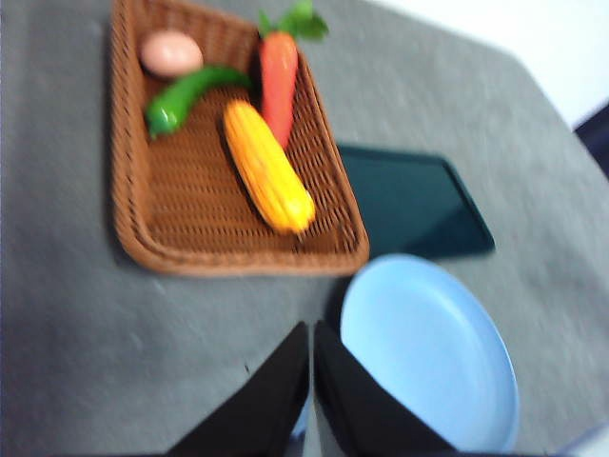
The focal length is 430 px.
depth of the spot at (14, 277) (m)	0.281
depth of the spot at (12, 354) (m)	0.258
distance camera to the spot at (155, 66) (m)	0.400
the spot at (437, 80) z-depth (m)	0.769
